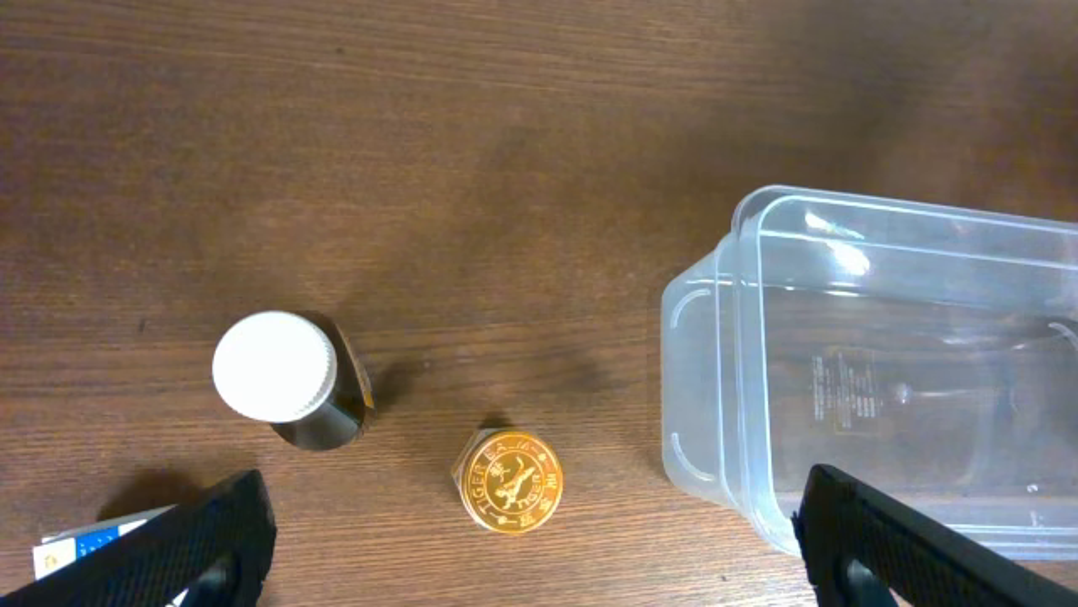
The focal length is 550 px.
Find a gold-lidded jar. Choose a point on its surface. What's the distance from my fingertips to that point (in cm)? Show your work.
Where the fingertips would meet: pixel (535, 498), depth: about 9.5 cm
Gold-lidded jar: pixel (514, 481), depth: about 21.0 cm
Forward = object depth - fingertip depth = 21.0 - 9.5 = 11.5 cm
Right of the fingertips: about -0.9 cm
Down from the fingertips: about 3.4 cm
Distance = sqrt(forward^2 + right^2 + down^2) = sqrt(11.5^2 + (-0.9)^2 + 3.4^2) = 12.0 cm
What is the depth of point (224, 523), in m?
0.08
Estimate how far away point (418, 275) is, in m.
0.27
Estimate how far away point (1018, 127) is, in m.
0.39
